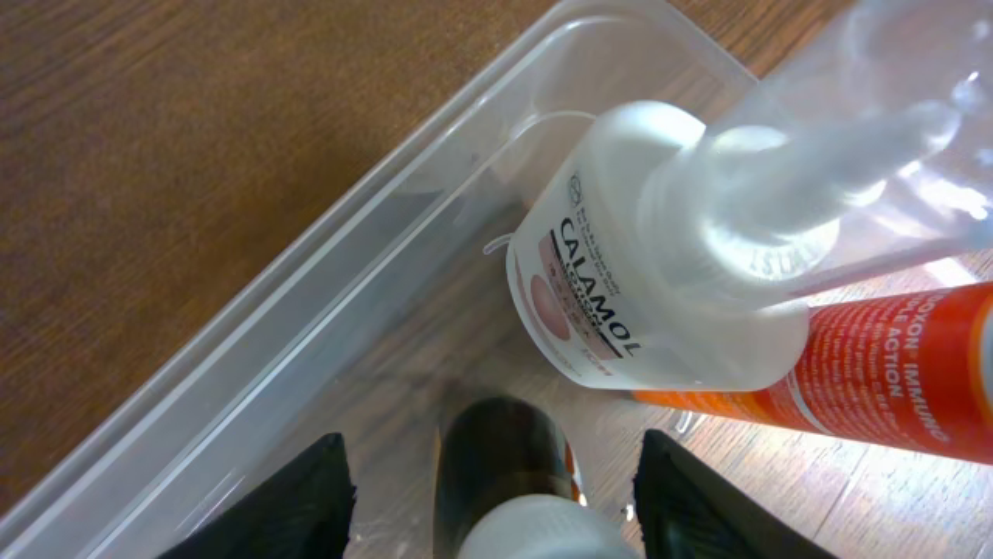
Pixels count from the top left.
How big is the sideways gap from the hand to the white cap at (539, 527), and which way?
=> 0.7cm right.
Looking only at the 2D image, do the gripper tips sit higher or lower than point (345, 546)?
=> Higher.
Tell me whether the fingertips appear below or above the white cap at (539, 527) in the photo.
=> Above.
